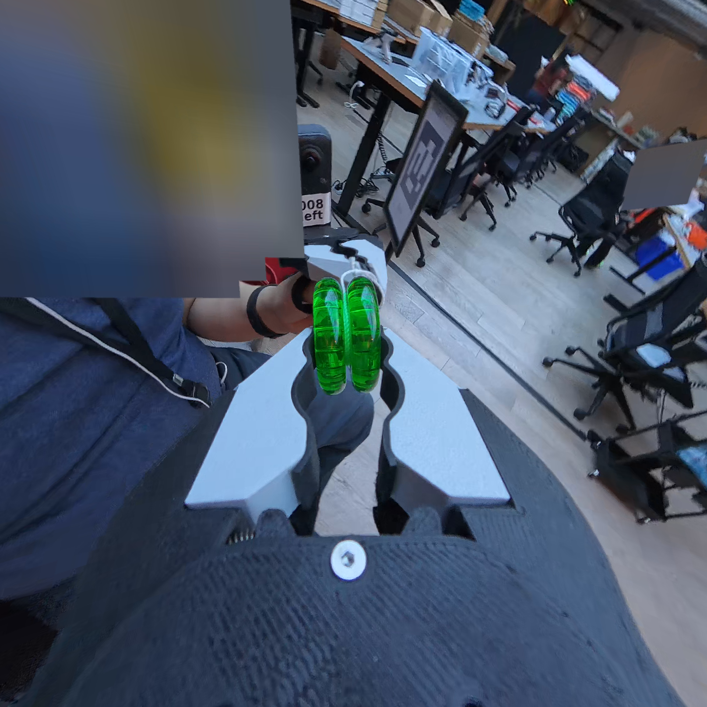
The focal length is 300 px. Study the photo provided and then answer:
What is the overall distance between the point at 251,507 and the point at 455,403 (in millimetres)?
60

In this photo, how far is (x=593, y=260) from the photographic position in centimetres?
327.1

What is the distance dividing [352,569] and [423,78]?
2.358 metres

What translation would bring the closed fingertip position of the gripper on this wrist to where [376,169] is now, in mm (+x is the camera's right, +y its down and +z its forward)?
(216, -1727, 2658)

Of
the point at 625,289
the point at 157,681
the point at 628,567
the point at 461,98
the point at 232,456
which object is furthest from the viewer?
the point at 625,289

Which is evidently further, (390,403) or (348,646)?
(390,403)

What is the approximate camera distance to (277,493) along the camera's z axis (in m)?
0.067

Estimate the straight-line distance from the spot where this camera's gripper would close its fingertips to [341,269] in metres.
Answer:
0.057

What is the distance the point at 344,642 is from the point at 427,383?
6.7 centimetres

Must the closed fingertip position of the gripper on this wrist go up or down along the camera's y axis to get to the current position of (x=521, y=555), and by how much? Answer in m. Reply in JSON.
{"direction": "down", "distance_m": 0.050}

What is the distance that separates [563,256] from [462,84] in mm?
2758

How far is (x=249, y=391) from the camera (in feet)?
0.303

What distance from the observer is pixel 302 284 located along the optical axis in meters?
0.247

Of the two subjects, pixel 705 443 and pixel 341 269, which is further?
pixel 705 443

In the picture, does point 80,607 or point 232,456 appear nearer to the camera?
point 80,607

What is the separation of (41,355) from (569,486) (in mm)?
2036

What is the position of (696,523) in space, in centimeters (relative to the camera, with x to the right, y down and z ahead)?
(207.2, 102.8, 179.4)

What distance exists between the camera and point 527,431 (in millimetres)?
1665

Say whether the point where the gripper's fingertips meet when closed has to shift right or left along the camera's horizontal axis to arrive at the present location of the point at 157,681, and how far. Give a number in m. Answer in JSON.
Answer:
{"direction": "left", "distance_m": 0.024}

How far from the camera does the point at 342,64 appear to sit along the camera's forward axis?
4297 mm

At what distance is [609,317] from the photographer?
10.084 ft

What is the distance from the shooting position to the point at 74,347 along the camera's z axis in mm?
238

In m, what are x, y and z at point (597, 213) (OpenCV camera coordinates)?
(2.363, -1.359, 2.878)

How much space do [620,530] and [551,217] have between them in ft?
14.185

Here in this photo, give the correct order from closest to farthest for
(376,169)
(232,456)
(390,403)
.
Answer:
1. (232,456)
2. (390,403)
3. (376,169)

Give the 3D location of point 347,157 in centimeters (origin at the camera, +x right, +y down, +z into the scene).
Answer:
(-6.0, -184.3, 278.3)

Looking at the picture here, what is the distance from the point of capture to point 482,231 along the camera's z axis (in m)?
3.029
